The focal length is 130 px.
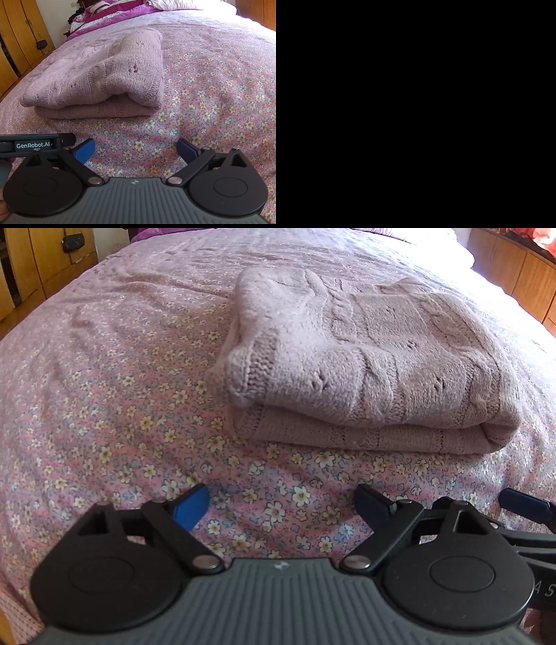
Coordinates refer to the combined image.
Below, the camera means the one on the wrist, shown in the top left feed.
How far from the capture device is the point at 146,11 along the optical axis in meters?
1.017

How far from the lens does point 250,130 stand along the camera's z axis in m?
0.112

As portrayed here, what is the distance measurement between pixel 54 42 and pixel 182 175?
322.5 centimetres

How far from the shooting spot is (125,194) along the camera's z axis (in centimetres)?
4.9

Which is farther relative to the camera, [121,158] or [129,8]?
[129,8]

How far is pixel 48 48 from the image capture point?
83.42 inches

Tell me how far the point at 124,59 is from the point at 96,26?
52.06 inches

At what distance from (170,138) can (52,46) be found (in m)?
3.138

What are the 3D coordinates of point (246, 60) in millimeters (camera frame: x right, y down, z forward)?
(221, -102, 194)

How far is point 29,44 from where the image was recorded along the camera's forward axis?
5.327ft

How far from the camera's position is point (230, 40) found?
276mm

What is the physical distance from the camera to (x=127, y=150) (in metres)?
0.152

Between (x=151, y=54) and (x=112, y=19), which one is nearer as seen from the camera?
(x=151, y=54)

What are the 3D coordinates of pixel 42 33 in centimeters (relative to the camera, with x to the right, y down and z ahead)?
(-190.9, -157.1, 188.0)

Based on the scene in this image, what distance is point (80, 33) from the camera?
1.202 metres

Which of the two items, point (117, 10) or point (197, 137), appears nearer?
point (197, 137)

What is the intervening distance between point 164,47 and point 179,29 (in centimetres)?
18.8

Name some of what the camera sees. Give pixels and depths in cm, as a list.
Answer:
- small dark bag [41,44]: 186.5 cm
